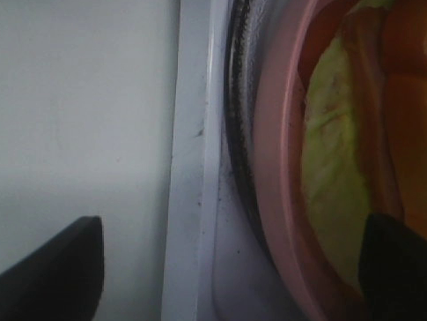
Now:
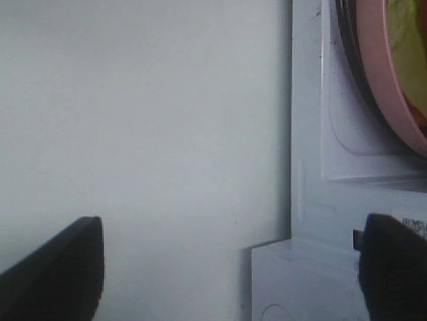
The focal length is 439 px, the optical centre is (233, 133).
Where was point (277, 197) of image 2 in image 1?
out of view
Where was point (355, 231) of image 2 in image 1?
out of view
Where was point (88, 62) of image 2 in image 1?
out of view
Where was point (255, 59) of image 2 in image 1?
[118, 182]
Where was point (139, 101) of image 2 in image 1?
out of view
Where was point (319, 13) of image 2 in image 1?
[201, 132]
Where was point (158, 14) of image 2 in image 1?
out of view
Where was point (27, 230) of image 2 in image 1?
out of view
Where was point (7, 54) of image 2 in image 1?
out of view
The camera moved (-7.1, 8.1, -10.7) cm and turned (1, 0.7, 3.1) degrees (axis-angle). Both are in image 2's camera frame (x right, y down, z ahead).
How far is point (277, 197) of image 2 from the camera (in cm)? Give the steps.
In image 1: out of view, so can't triangulate
Depth: about 32.0 cm
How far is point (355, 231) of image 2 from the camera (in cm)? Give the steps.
In image 1: out of view, so can't triangulate
Depth: about 25.5 cm
